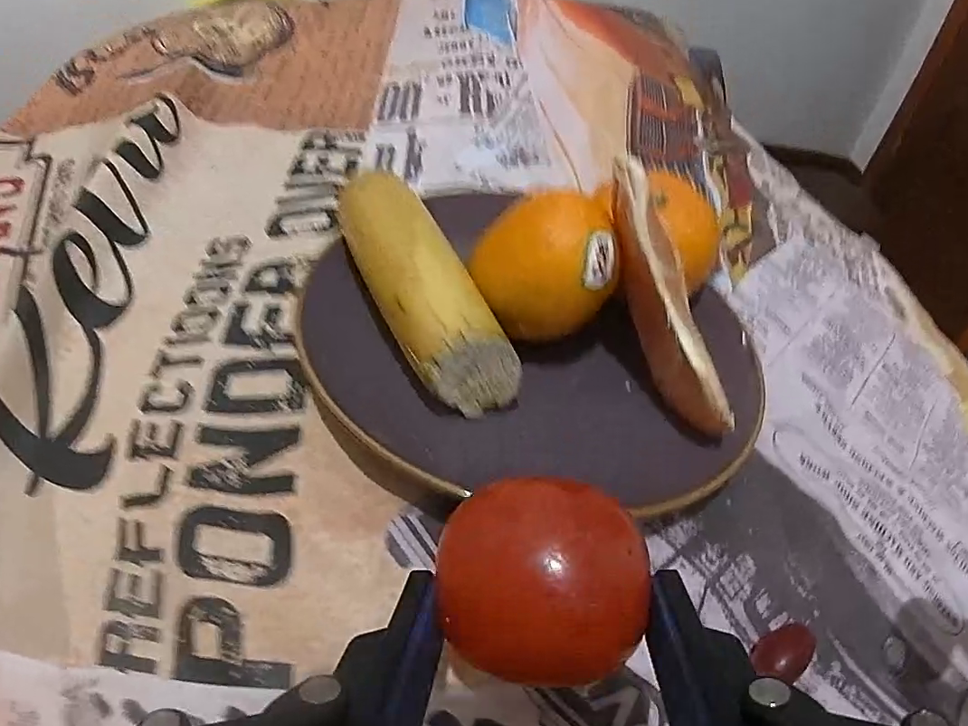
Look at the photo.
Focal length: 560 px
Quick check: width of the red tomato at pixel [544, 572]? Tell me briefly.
About 0.043 metres, judging by the image.

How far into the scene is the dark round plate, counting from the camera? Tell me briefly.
That's 0.210 metres.

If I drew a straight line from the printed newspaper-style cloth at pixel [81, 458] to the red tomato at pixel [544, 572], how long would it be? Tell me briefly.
They're about 0.184 metres apart.

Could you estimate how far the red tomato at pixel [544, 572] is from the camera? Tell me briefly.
It's 0.101 metres away.

